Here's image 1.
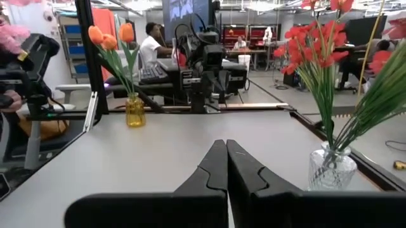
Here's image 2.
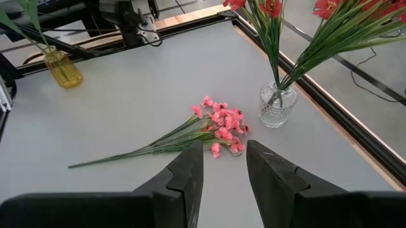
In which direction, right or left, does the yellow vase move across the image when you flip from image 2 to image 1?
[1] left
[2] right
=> 2
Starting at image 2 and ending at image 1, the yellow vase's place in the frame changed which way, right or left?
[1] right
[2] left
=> 1
